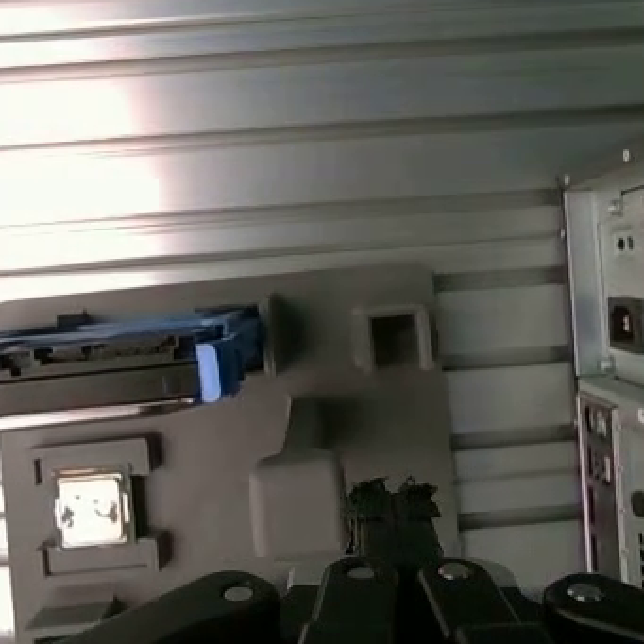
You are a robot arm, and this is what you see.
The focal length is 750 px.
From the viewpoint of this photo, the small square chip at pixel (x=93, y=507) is 13.6 inches away.
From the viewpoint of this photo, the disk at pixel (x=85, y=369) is 8.5 inches away.
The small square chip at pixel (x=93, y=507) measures 1.4 inches across.
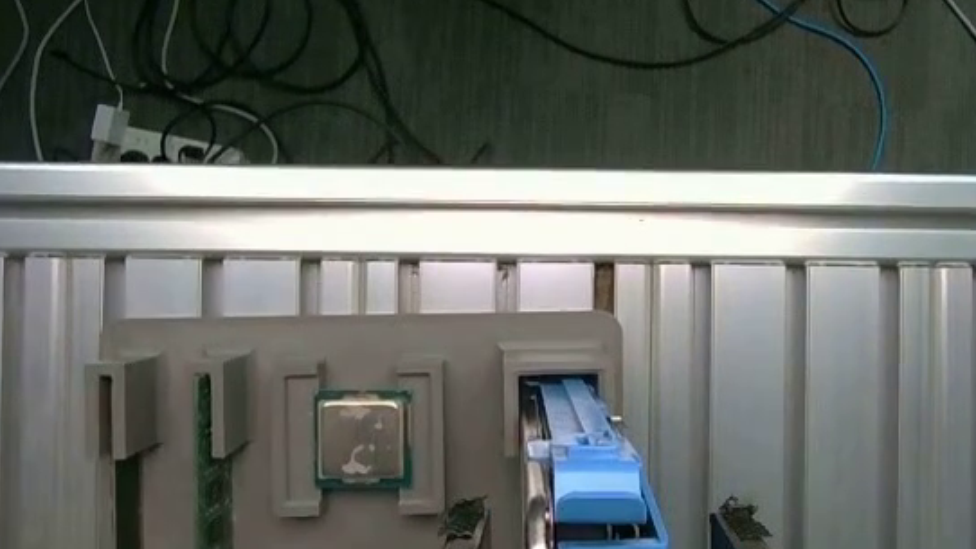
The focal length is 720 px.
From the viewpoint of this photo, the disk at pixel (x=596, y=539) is 5.3 inches away.
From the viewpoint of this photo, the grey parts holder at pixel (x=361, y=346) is 11.0 inches away.
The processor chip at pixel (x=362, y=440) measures 1.3 inches across.
